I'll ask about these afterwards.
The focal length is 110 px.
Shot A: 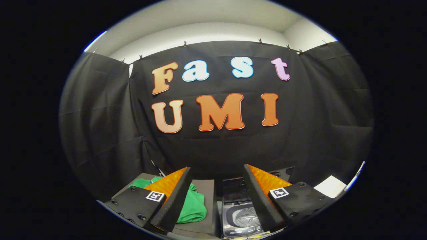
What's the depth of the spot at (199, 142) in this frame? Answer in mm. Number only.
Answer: 936
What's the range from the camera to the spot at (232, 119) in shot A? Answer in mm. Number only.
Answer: 884
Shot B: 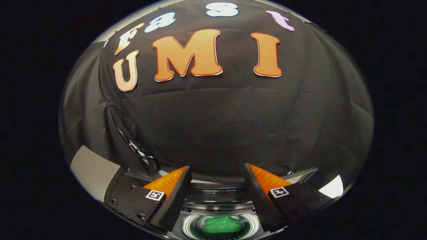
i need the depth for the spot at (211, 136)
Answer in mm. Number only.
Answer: 677
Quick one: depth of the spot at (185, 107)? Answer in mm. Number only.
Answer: 592
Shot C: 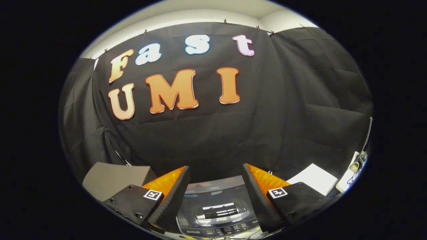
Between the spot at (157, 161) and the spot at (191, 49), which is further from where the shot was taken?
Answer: spot at (157, 161)
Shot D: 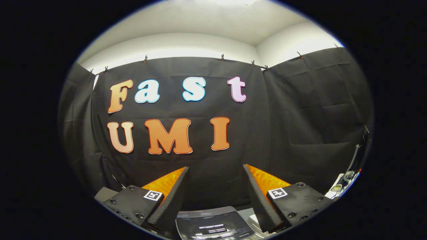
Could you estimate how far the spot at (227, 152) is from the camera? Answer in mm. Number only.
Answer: 934
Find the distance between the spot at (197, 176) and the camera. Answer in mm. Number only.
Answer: 845
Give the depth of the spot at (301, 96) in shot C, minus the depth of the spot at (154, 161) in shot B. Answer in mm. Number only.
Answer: -207
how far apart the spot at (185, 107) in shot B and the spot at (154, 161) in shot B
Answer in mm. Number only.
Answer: 815
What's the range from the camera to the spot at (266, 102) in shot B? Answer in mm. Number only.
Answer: 544
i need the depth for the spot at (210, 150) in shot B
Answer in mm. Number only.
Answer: 735
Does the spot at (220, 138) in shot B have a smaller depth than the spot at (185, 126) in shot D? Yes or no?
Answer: yes
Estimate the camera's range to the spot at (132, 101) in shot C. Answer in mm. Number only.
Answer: 679
